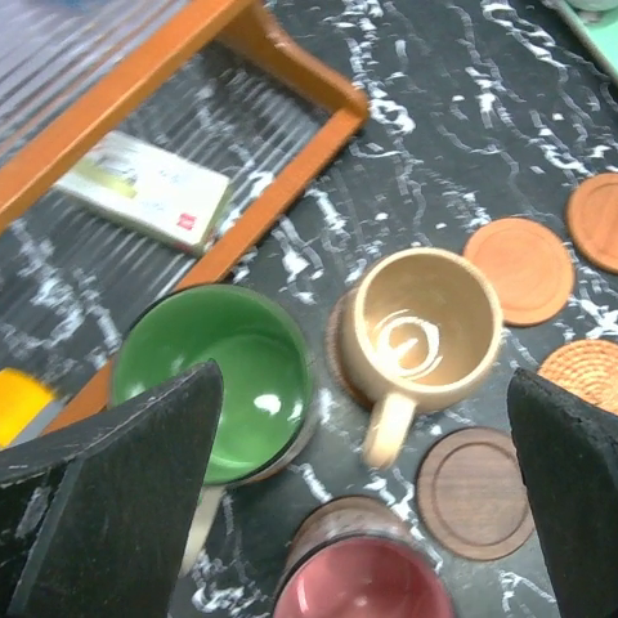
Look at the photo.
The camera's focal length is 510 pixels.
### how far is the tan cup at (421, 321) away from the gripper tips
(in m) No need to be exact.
0.23 meters

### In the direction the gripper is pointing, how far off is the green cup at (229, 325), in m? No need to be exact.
0.12 meters

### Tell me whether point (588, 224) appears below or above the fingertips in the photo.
above

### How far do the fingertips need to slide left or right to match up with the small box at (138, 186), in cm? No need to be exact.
left by 16 centimeters

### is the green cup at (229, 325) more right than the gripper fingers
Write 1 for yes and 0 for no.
0

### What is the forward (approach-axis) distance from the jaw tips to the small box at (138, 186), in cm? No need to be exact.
22 centimeters

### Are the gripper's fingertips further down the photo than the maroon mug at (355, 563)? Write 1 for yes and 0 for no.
0

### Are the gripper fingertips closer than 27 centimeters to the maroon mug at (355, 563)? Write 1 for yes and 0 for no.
1

